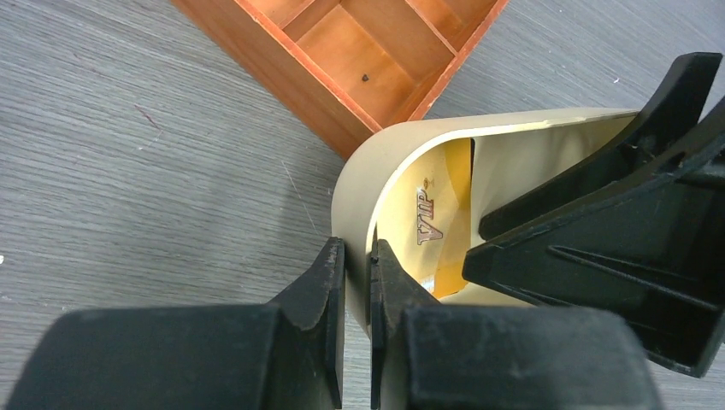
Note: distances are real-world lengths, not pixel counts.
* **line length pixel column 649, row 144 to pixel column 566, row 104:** 227mm
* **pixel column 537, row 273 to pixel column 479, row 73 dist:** 222mm
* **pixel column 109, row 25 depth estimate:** 197mm
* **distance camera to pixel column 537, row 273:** 143mm
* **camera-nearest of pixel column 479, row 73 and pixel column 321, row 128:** pixel column 321, row 128
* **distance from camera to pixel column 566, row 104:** 360mm
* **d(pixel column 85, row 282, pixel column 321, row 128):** 147mm
